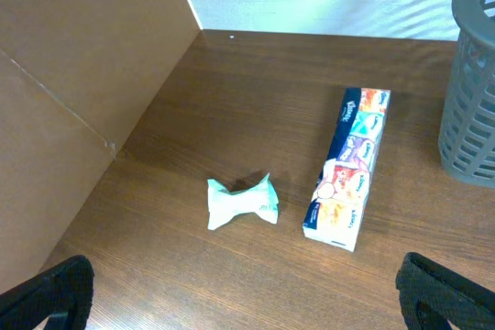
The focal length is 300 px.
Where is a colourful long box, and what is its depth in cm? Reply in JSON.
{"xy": [332, 223], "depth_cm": 40.5}
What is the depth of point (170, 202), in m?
0.559
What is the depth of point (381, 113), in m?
0.470
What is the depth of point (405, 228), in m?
0.429
